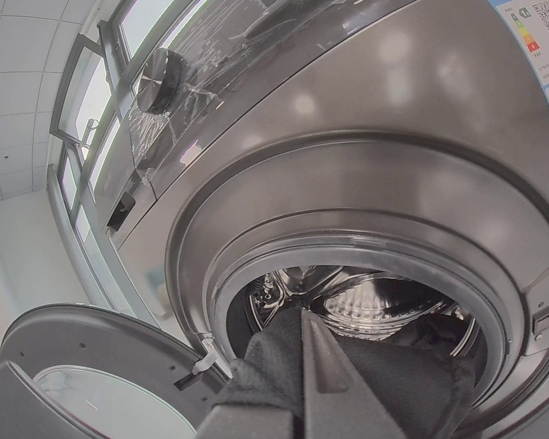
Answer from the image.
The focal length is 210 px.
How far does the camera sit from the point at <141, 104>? The image puts the point at <141, 104> at a depth of 15.2 cm.
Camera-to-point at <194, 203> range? The camera sees the point at <194, 203> at a depth of 18.7 cm.
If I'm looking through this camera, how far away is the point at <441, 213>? The distance between the lens and the point at <441, 213> is 10.6 cm.
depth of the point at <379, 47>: The camera is separated from the point at <379, 47> by 8.3 cm.
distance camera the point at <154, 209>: From the lens, the point at <154, 209> is about 21.3 cm away.
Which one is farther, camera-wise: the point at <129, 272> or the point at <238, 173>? As for the point at <129, 272> and the point at <238, 173>, the farther away is the point at <129, 272>.
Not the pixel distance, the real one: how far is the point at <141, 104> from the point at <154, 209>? The Euclidean distance from the point at <141, 104> to the point at <154, 209> measures 10.8 cm.
